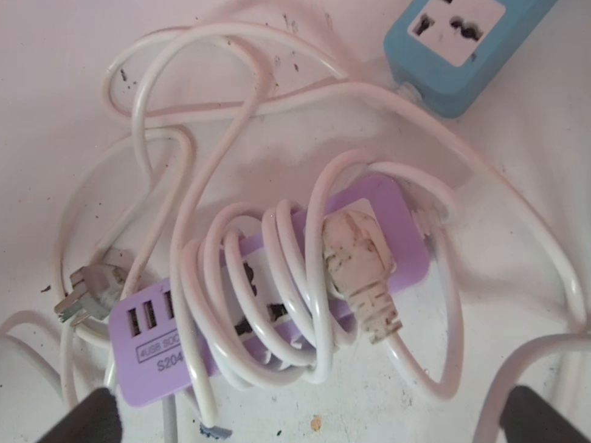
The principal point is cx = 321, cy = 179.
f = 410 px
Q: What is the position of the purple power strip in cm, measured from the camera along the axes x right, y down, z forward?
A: (-8.4, 7.2, 20.8)
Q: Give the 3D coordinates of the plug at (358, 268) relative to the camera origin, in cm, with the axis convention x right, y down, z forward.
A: (1.9, 3.2, 15.6)
